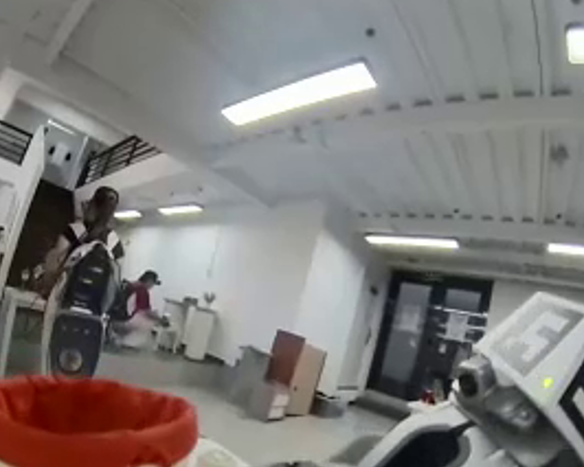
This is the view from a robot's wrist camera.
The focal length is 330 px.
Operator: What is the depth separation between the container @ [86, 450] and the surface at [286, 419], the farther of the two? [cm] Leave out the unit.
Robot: 323
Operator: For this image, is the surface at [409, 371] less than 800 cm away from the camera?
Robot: yes
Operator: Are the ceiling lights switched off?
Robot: No, the ceiling lights are on.
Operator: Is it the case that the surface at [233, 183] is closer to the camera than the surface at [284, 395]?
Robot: no
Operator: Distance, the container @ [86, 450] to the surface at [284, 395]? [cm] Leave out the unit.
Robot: 359
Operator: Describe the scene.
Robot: This is a tilted view of a bright indoor workspace with white walls, long ceiling lights and a dark-framed glass door. A red, open-topped container is at the lower left, with white and dark equipment at the lower right. Two people are on the left side, and boxes or panels stand on the floor near the middle.
